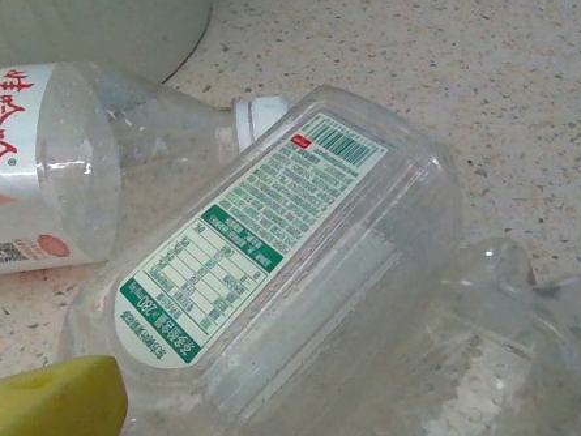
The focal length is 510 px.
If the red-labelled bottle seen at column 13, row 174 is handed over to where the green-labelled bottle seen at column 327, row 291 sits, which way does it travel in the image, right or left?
right
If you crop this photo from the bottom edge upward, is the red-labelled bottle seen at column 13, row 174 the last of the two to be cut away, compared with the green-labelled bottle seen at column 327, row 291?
yes
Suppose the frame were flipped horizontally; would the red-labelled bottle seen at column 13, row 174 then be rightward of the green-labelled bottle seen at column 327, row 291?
yes
